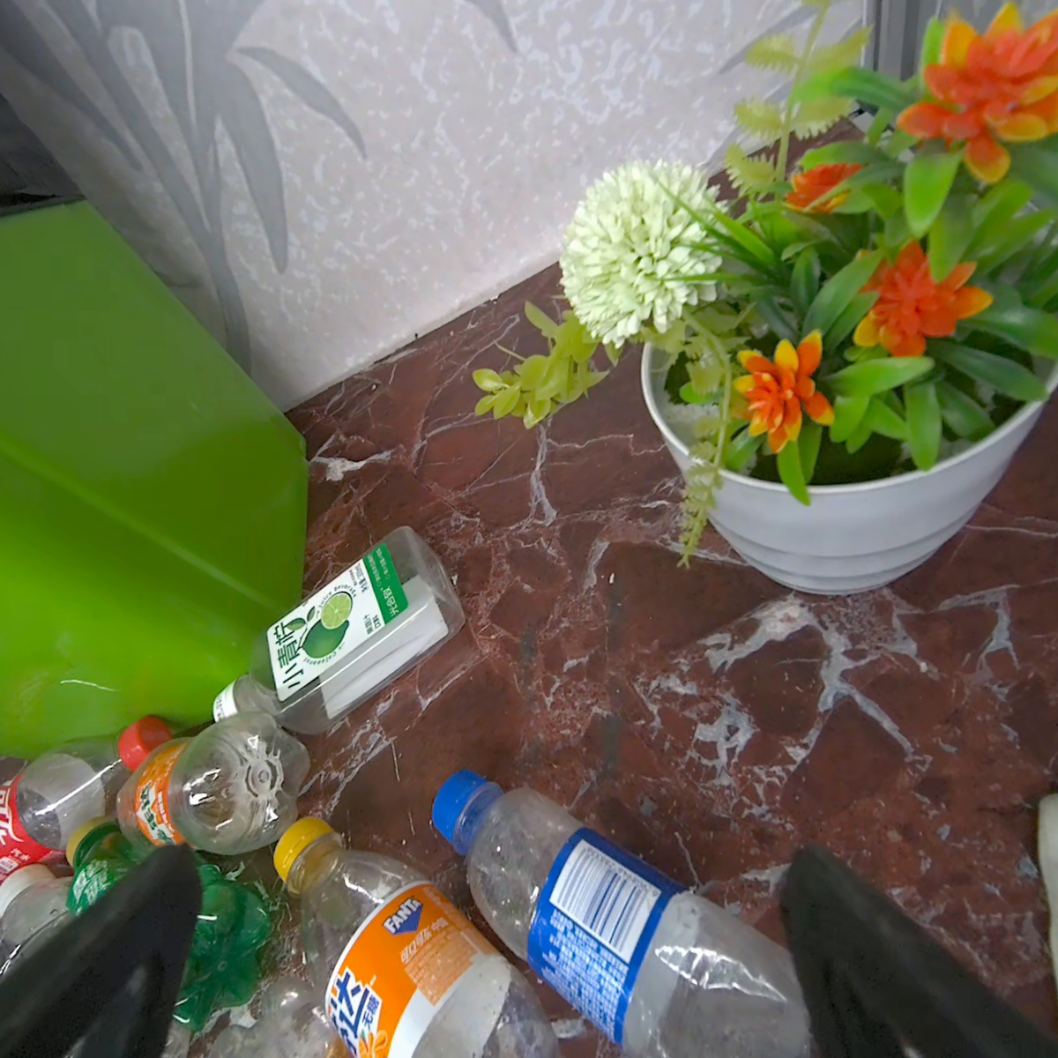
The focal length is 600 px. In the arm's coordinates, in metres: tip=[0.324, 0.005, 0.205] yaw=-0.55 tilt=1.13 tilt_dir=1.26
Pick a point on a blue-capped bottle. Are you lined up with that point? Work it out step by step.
Blue-capped bottle: pixel (672, 975)
Where the gripper would land if it went straight down: (671, 924)
Error right in the picture: about -0.002 m
Error up in the picture: about -0.013 m
Picture right, in the arm's axes = (cos(yaw), sin(yaw)) = (cos(-0.55), sin(-0.55)) = (0.853, -0.523)
Picture up, in the arm's axes = (-sin(yaw), cos(yaw)) = (0.523, 0.853)
Move = error right * picture right + error up * picture up = -0.002 * (0.853, -0.523) + (-0.013) * (0.523, 0.853) = (-0.009, -0.010) m
Goal = tip + move = (0.324, 0.005) + (-0.009, -0.010) = (0.315, -0.005) m
Distance to move = sqrt((-0.009)^2 + (-0.010)^2) = 0.013 m
Lined up (within 0.02 m)? 0.013 < 0.02, so yes
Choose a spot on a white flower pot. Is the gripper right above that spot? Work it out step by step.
White flower pot: pixel (842, 545)
Where the gripper would land if it went straight down: (671, 924)
Error right in the picture: about 0.085 m
Error up in the picture: about 0.103 m
Picture right, in the arm's axes = (cos(yaw), sin(yaw)) = (cos(-0.55), sin(-0.55)) = (0.853, -0.523)
Picture up, in the arm's axes = (-sin(yaw), cos(yaw)) = (0.523, 0.853)
Move = error right * picture right + error up * picture up = 0.085 * (0.853, -0.523) + 0.103 * (0.523, 0.853) = (0.126, 0.043) m
Goal = tip + move = (0.324, 0.005) + (0.126, 0.043) = (0.450, 0.048) m
Distance to move = sqrt(0.126^2 + 0.043^2) = 0.133 m
Lined up (within 0.02 m)? 0.133 >= 0.02, so no
